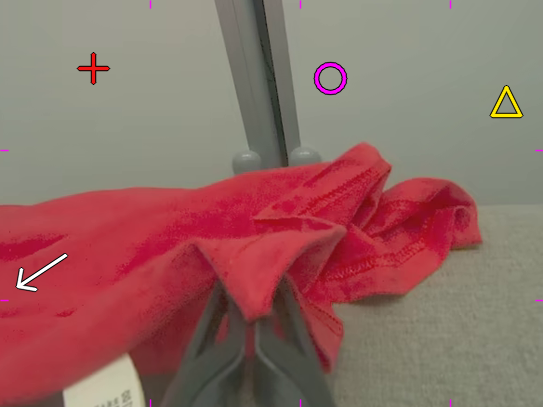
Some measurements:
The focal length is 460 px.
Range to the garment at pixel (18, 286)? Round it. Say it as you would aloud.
nineteen centimetres
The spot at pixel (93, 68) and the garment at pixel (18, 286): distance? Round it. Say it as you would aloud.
forty-four centimetres
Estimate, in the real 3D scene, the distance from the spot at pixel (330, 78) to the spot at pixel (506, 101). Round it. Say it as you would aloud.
nineteen centimetres
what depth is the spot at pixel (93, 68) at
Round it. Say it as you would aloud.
fifty-six centimetres
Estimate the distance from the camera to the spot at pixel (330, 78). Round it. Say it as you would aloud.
fifty-two centimetres
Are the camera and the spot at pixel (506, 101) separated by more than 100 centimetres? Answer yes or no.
no
